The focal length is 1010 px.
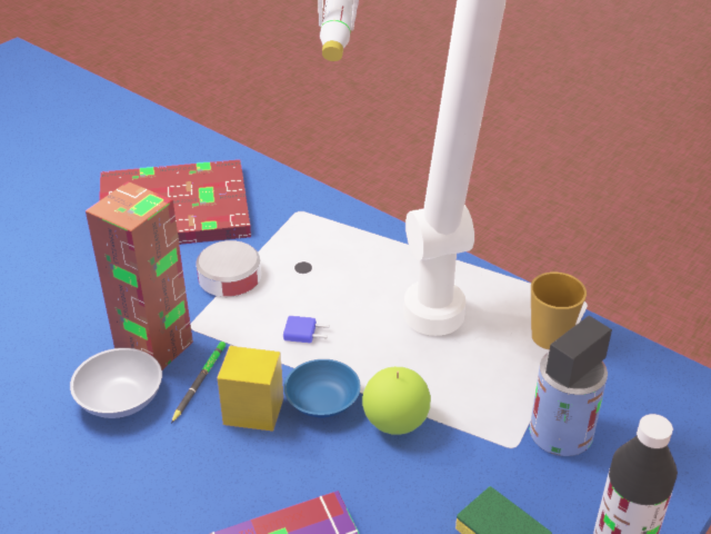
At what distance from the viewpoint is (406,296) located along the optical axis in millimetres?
1296

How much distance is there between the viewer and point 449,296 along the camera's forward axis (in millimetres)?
1270

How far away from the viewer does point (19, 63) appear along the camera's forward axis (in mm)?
1832

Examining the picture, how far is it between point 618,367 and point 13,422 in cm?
72.7

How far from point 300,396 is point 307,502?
0.166 m

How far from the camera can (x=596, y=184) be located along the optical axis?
2.857 meters

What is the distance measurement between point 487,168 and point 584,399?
189.9 cm

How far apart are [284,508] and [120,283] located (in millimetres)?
324

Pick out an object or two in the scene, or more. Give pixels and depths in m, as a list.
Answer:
- bowl (116, 383): 1.221 m
- cup (556, 295): 1.275 m
- can (567, 411): 1.084 m
- bottle (639, 482): 0.933 m

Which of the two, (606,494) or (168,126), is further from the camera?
(168,126)

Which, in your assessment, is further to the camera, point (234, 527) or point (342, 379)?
point (342, 379)

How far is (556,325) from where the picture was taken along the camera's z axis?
1231 mm

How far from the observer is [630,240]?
265.6 centimetres

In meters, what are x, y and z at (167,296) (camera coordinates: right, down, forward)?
(-0.221, 0.035, 1.195)

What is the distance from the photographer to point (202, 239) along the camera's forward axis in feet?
4.702

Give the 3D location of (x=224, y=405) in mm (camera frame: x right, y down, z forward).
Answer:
(-148, 157, 1151)

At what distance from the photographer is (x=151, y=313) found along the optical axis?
1.180m

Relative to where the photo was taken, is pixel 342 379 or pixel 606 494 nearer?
pixel 606 494
